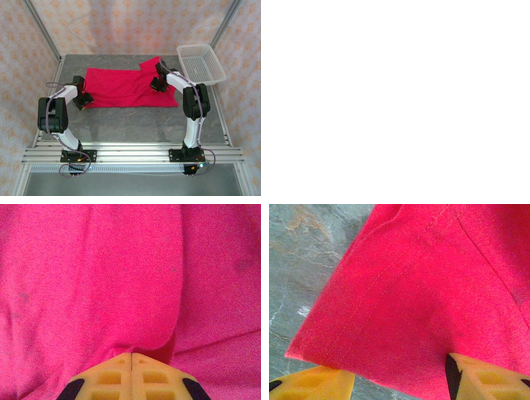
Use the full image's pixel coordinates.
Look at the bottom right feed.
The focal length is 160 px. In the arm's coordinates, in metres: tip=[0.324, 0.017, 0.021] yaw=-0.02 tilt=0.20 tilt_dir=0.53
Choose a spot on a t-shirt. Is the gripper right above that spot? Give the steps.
T-shirt: pixel (424, 294)
Where the gripper would land: (398, 356)
Gap right in the image: about 0.015 m
Gap up in the image: about 0.039 m
Image right, in the arm's axes = (cos(yaw), sin(yaw)) = (cos(-0.02), sin(-0.02)) = (1.000, -0.020)
Image up, in the arm's axes = (-sin(yaw), cos(yaw)) = (0.020, 1.000)
Move = gap right * image right + gap up * image up = 0.015 * (1.000, -0.020) + 0.039 * (0.020, 1.000) = (0.016, 0.039) m
Goal = tip + move = (0.324, 0.017) + (0.016, 0.039) = (0.340, 0.056) m
Length of the move = sqrt(0.016^2 + 0.039^2) = 0.042 m
Lined up (within 0.02 m)? 0.042 >= 0.02, so no
